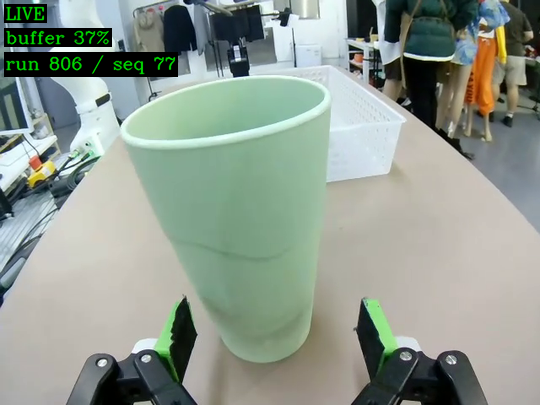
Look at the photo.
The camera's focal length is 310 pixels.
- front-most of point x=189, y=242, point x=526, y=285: Point x=189, y=242.
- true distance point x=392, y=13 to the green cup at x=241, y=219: 1982 mm.
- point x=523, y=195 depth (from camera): 1606 mm.
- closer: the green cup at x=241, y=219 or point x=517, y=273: The green cup at x=241, y=219.
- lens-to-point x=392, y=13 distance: 1491 mm.
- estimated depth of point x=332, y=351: 190 mm.
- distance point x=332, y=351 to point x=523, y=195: 2214 mm.
